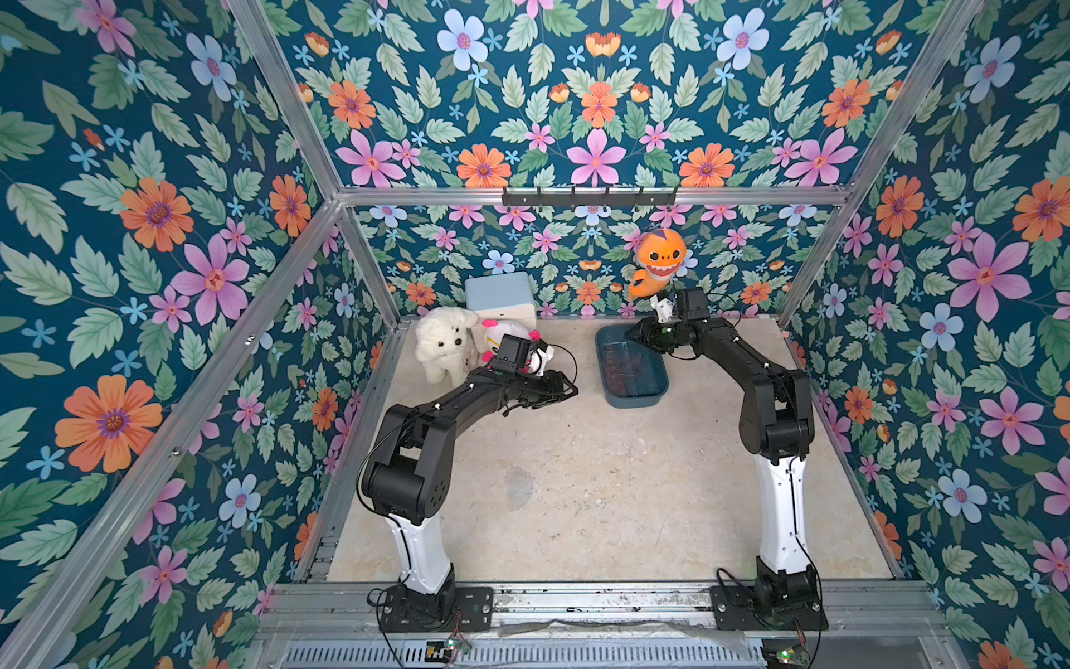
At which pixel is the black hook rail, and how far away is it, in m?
(607, 199), 0.939 m
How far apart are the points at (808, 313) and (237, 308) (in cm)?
132.7
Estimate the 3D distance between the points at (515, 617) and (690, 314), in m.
0.680
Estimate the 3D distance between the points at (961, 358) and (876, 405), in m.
0.222
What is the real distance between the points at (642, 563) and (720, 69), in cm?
96.0
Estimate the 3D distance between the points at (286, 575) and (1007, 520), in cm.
128.2
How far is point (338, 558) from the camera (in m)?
0.813
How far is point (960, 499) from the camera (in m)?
0.720
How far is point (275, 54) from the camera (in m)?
0.736
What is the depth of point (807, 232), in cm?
105.2
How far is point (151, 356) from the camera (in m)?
0.561
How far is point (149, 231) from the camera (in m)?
0.557
